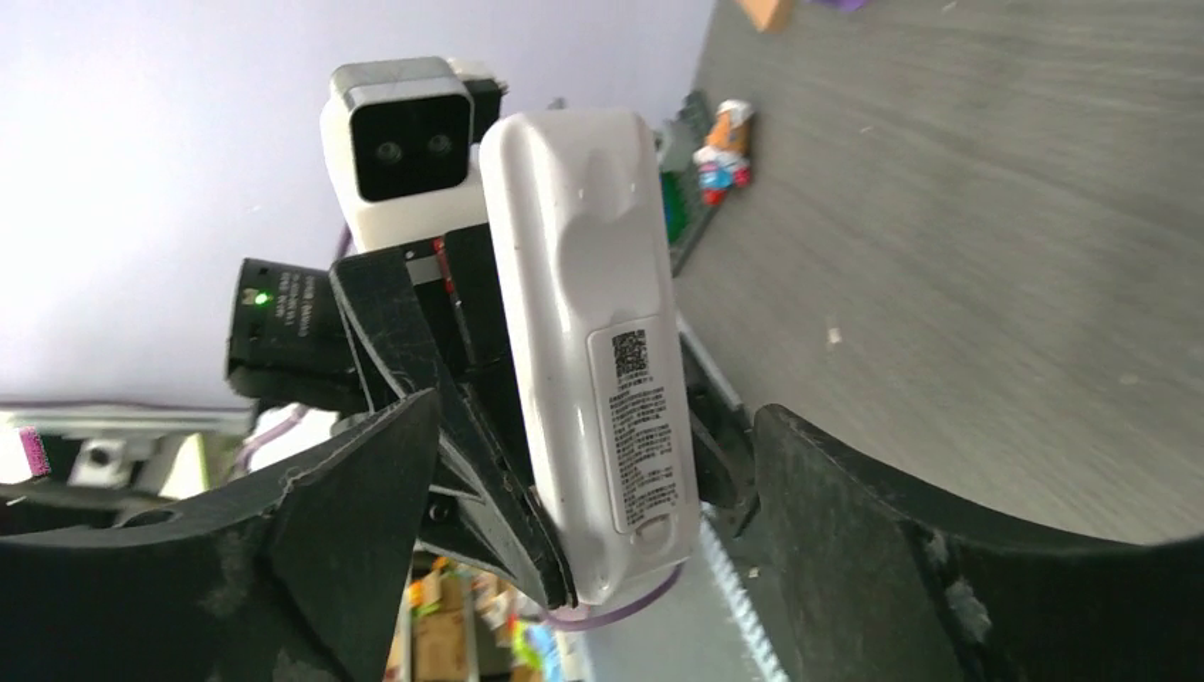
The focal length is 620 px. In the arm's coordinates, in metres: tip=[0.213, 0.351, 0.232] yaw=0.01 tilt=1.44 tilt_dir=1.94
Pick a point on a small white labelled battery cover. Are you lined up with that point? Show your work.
Small white labelled battery cover: at (570, 178)
Where the gripper would land, going straight down: (611, 414)
Error right in the picture: about 0.018 m (measured parallel to the ground, though from here the point appears left of the landing spot)
Error up in the picture: about 0.052 m
Picture right, in the arm's axes = (cos(yaw), sin(yaw)) = (cos(0.01), sin(0.01)) = (1.000, 0.010)
Picture up, in the arm's axes = (-sin(yaw), cos(yaw)) = (-0.010, 1.000)
Move = error right * picture right + error up * picture up = 0.018 * (1.000, 0.010) + 0.052 * (-0.010, 1.000) = (0.017, 0.052) m
Goal = tip + move = (0.213, 0.351) + (0.017, 0.052) = (0.230, 0.403) m
Distance to move = sqrt(0.017^2 + 0.052^2) = 0.055 m
Lined up (within 0.02 m)? 0.055 >= 0.02, so no
